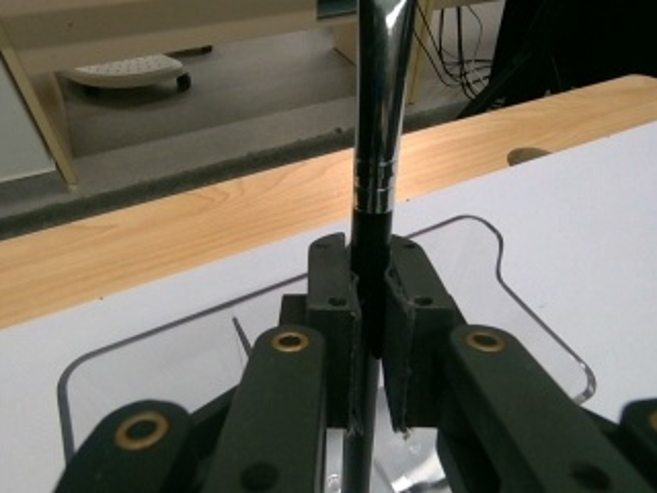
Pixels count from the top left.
Prompt: The spot at (56, 54) vs the spot at (263, 190): is the first one nearer the camera? Yes or no?
Response: No.

Prompt: Next: the spot at (290, 134) or the spot at (54, 68), which is closer to the camera? Tell me briefly.
Response: That's the spot at (54, 68).

Prompt: Say whether the spot at (532, 25) sits closer to the lens than the spot at (561, 118) does. Yes or no?
Response: No.

Prompt: So how far away from us is the spot at (50, 424) in this picture? Tell me briefly.
Response: About 194 mm.

Prompt: If I drew a straight line from the spot at (290, 134) to the spot at (263, 190), how long would it be? Tell me briefly.
Response: About 1178 mm.

Prompt: Estimate the distance that separates the spot at (50, 424) and the spot at (56, 54). Tell me briefly.
Response: Close to 1136 mm.

